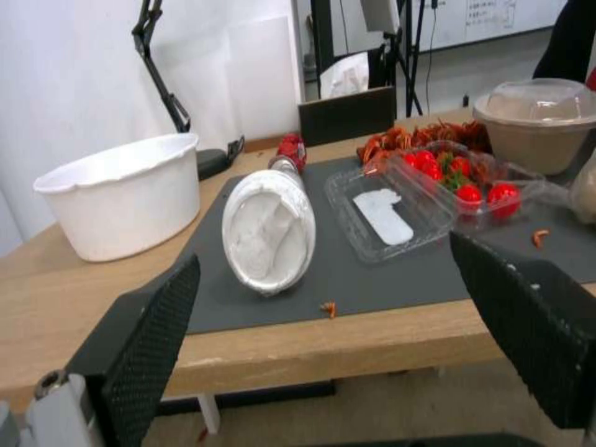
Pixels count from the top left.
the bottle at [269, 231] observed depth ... 27.4 cm
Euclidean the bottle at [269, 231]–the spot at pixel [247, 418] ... 102.4 cm
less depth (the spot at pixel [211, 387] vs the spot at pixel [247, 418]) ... The spot at pixel [211, 387]
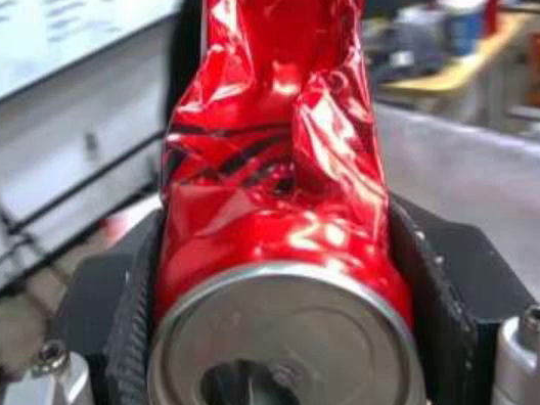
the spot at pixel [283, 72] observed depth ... 13.3 cm
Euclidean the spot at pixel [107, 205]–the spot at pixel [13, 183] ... 53.9 cm
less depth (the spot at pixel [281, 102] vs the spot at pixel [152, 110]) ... The spot at pixel [281, 102]
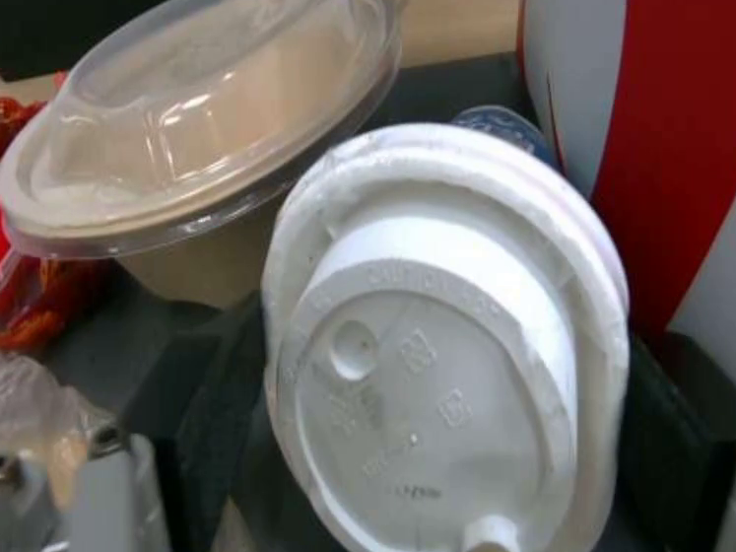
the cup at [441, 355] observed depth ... 10.1 cm
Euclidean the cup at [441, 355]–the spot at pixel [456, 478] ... 2.4 cm
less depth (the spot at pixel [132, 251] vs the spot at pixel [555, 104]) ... The spot at pixel [132, 251]
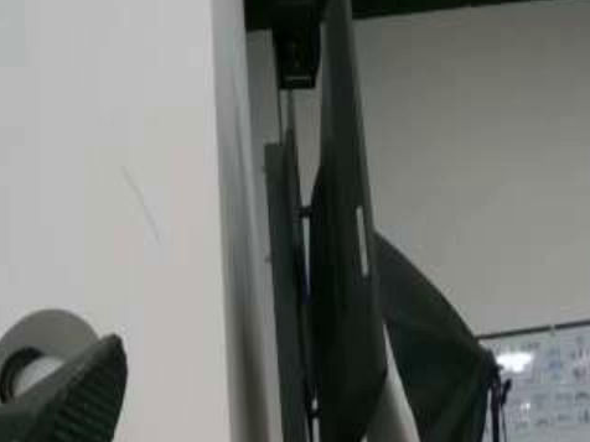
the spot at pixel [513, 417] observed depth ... 256.7 cm
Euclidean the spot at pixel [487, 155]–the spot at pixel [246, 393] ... 247.7 cm
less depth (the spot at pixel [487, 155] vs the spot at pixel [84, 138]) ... The spot at pixel [84, 138]
